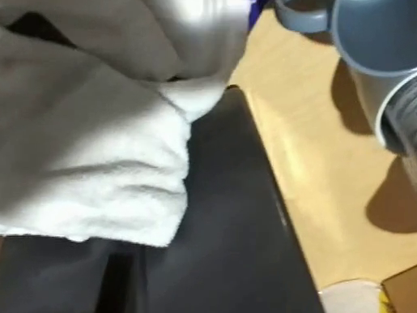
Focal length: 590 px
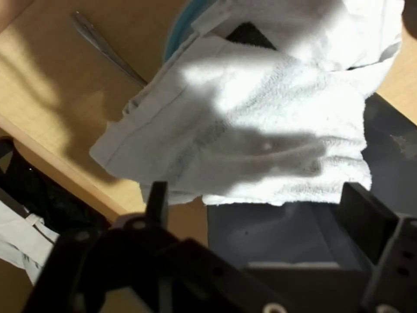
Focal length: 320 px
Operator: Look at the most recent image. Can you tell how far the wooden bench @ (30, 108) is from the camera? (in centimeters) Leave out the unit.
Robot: 34.7
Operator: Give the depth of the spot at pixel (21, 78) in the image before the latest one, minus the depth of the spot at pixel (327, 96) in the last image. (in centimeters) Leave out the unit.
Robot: 11.0
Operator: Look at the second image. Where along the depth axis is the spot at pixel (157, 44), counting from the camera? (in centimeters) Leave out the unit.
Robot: 31.4
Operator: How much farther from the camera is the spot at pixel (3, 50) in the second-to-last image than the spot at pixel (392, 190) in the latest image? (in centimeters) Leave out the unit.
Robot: 9.7
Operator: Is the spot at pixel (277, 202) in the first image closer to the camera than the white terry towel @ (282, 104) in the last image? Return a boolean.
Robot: False
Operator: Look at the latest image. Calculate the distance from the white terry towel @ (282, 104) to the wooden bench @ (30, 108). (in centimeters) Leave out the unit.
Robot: 27.6
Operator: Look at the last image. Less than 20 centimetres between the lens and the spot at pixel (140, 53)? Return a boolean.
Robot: False
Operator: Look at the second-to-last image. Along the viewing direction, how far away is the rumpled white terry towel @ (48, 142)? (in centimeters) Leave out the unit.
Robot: 34.5
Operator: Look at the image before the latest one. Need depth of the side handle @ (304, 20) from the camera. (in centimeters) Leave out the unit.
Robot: 36.7
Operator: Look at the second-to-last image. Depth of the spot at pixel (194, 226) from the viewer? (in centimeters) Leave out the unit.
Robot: 36.4
